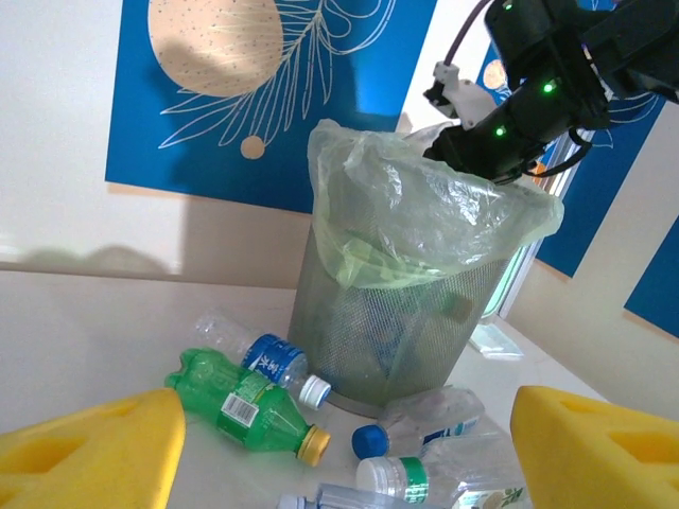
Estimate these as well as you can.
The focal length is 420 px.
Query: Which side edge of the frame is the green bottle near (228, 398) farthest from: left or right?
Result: right
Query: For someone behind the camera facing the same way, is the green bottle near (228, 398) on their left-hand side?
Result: yes
